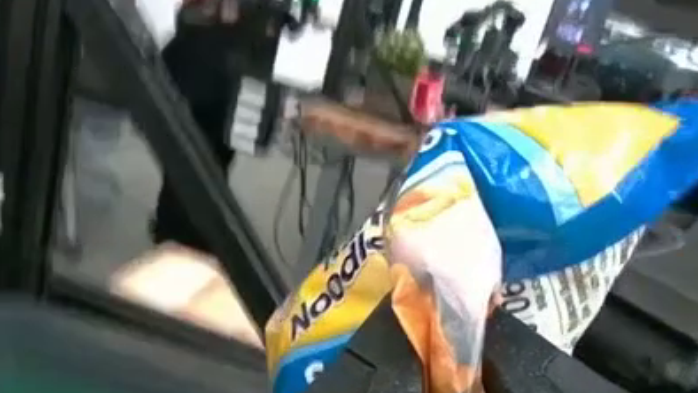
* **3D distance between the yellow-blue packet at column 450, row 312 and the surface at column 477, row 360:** 0.7cm.
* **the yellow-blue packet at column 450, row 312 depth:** 7.9cm.
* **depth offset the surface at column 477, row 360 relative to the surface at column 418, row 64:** -155.1cm.
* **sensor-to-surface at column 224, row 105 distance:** 159.6cm.
